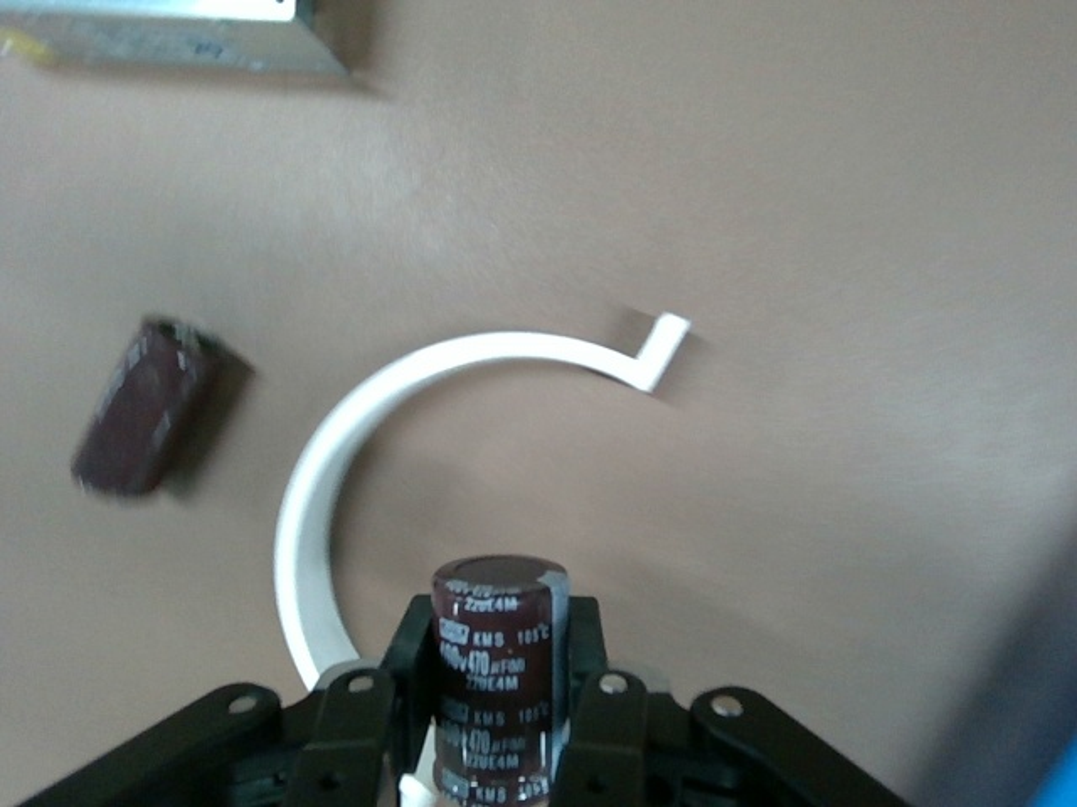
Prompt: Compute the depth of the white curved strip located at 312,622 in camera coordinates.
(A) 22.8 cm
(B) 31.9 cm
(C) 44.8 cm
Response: A

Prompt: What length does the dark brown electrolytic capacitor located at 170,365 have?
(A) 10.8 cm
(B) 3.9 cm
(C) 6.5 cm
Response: C

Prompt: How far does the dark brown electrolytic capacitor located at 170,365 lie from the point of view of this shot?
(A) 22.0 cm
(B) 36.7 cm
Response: A

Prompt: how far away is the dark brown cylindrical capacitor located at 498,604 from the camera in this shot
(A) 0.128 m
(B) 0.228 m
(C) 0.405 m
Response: A

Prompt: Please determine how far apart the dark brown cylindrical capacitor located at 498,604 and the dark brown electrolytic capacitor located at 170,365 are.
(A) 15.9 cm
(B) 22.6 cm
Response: A

